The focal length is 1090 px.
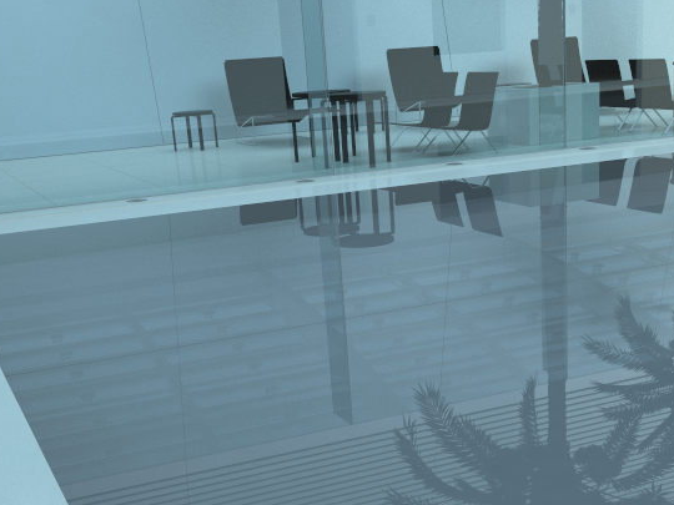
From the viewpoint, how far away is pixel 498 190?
32.5ft

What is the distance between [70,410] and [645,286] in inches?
123

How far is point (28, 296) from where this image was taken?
6708 millimetres

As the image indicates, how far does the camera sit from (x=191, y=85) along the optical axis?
424 inches

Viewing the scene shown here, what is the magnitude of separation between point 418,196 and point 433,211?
3.06ft

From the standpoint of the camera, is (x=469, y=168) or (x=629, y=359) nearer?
(x=629, y=359)

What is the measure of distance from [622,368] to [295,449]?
149 cm

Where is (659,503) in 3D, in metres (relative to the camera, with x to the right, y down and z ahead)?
(0.95, 0.73, 3.10)

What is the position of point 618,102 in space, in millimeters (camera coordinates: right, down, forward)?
(3222, -1693, 12683)

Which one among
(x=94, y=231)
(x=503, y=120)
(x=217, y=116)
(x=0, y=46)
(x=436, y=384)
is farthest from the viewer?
(x=503, y=120)

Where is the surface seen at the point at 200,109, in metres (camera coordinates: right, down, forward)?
(-1.31, -1.35, 10.83)

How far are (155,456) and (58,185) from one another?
23.0 feet

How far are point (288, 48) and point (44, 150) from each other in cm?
257

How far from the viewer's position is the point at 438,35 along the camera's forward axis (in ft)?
38.4

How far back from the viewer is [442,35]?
11716 millimetres

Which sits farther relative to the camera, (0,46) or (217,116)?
(217,116)

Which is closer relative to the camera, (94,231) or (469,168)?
(94,231)

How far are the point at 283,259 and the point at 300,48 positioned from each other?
4.35m

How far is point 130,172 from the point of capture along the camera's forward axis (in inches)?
420

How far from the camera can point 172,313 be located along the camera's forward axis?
5.98 meters

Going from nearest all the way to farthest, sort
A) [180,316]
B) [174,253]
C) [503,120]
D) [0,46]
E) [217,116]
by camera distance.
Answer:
[180,316] < [174,253] < [0,46] < [217,116] < [503,120]

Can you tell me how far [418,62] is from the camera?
459 inches

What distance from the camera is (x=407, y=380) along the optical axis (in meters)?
4.46
